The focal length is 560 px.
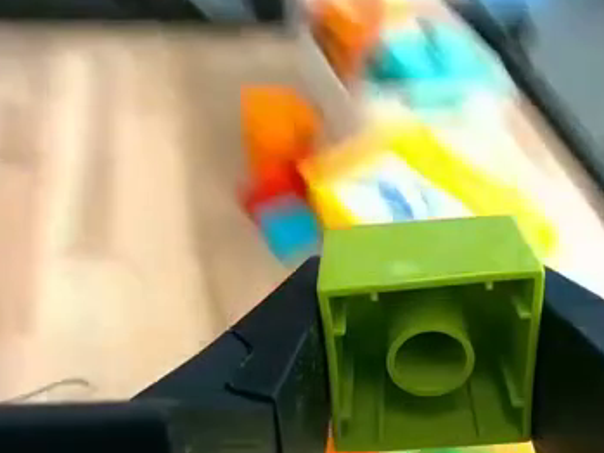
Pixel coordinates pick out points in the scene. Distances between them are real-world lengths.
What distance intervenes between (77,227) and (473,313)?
35.4cm

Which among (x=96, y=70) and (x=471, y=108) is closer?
(x=471, y=108)

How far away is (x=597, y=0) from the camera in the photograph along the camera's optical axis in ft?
9.464

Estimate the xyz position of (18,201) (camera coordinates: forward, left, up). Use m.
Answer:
(0.407, 0.189, 0.018)

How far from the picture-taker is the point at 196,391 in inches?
2.50

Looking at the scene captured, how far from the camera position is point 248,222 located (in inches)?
16.53

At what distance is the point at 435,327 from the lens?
0.273ft

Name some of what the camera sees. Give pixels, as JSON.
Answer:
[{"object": "green brick", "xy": [431, 338]}]

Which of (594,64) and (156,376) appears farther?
(594,64)

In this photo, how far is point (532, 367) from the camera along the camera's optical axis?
86 millimetres

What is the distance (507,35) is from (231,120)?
1.149ft

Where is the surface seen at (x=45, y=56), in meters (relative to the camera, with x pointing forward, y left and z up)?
(0.521, 0.224, 0.151)

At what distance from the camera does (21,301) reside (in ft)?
1.171

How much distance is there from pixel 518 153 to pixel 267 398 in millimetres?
507

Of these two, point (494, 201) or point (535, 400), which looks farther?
point (494, 201)

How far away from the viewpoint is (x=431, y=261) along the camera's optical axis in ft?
0.279

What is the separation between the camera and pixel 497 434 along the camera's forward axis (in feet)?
0.299

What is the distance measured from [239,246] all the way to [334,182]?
8.2 centimetres
